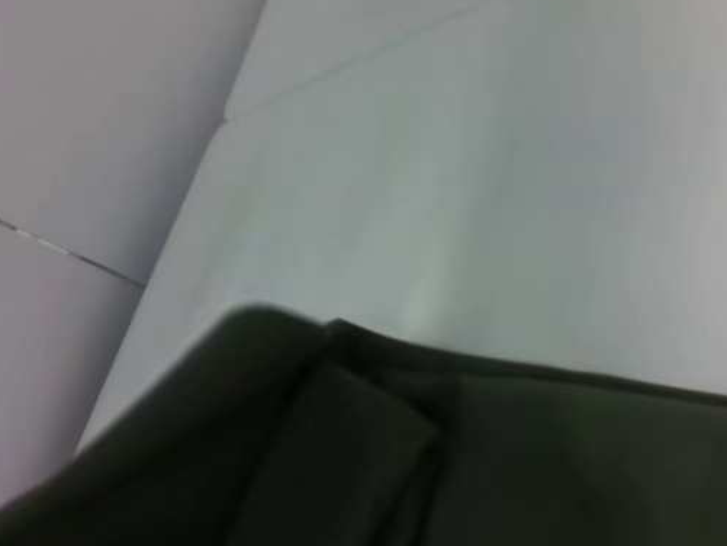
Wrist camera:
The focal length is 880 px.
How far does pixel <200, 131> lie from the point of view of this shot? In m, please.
Around 1.072 metres.

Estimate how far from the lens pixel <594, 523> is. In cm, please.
It's about 35.2 centimetres away.

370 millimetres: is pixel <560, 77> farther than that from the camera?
Yes

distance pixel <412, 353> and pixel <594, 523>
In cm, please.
It's about 16.2 centimetres.

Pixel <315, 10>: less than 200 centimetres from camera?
Yes

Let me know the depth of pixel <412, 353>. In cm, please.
Depth: 49.1 centimetres.

